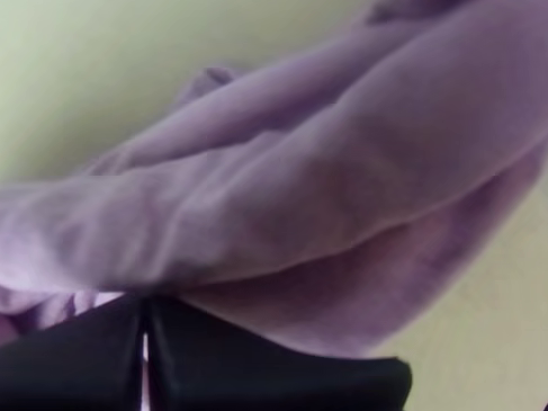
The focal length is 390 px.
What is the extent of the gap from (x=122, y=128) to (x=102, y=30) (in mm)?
91

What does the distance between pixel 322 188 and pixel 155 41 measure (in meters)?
0.183

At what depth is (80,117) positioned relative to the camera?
200 mm

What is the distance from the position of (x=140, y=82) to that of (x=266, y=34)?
0.378 ft

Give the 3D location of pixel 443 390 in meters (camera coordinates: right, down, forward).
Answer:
(0.117, 0.111, 0.211)

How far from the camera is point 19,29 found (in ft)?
0.700

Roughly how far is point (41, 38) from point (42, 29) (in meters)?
0.011

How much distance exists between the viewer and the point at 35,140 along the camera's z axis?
18.4 centimetres

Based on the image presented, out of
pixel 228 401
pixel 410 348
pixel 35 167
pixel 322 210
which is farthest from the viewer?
pixel 410 348

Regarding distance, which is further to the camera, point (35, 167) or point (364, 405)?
point (35, 167)

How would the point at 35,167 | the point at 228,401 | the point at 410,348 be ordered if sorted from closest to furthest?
the point at 228,401
the point at 35,167
the point at 410,348

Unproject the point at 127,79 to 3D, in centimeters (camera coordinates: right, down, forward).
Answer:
(-8.9, -8.1, 22.3)

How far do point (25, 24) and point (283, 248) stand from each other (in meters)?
0.246

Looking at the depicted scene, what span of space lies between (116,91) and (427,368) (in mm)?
256

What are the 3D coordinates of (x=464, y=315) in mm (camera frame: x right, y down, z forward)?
(137, 72, 238)

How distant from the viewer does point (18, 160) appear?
176 mm

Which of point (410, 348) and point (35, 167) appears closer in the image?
point (35, 167)

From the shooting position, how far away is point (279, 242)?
0.128 m

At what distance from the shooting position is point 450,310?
9.27 inches

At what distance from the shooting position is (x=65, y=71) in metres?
0.211

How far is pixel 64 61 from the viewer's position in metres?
0.214

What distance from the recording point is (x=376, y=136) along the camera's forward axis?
142 millimetres

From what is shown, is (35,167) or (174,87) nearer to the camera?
(35,167)
